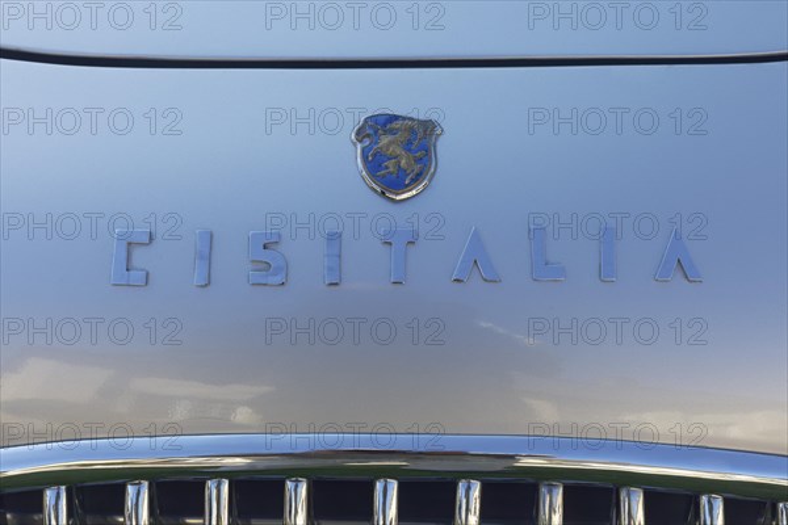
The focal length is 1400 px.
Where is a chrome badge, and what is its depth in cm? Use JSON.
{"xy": [397, 154], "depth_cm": 88.9}
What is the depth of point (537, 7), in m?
0.91
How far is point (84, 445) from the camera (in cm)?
87.9
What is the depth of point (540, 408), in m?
0.88
